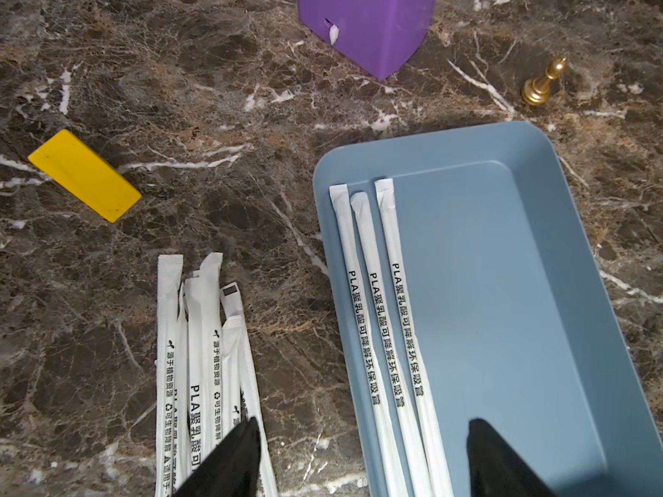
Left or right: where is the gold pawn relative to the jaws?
right

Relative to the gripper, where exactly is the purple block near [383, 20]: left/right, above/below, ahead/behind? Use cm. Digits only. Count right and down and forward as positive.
(2.2, -13.4, 22.7)

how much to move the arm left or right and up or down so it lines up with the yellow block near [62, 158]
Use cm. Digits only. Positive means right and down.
(-19.7, -5.1)

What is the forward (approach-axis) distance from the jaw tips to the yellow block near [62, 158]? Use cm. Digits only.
15.1

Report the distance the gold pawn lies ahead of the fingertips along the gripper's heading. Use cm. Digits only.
25.6

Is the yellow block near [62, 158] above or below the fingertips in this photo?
above

